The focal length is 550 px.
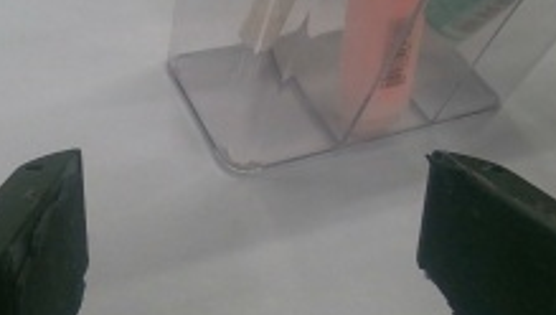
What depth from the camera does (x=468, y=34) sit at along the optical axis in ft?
0.577

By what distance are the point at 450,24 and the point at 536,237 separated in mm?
99

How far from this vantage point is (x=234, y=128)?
0.543 ft

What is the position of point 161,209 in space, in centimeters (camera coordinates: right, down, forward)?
(-3.5, 1.5, 15.9)

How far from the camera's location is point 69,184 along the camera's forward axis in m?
0.088

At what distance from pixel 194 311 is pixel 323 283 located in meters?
0.039

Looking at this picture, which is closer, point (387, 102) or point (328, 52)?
point (328, 52)

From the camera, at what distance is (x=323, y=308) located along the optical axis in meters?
0.153

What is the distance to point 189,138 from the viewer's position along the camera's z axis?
0.181 meters

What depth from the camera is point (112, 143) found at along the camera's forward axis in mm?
170

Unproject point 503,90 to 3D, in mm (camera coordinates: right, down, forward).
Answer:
(84, -25, 224)

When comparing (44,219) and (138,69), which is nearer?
(44,219)

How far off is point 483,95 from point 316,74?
9.0 centimetres

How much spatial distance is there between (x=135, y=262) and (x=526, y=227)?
0.098m

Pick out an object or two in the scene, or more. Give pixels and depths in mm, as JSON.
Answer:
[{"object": "organizer", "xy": [257, 130], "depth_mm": 165}]

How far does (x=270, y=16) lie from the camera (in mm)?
134

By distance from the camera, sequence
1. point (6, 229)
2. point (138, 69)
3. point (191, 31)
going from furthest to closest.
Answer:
point (138, 69)
point (191, 31)
point (6, 229)

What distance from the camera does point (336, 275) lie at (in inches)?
6.37
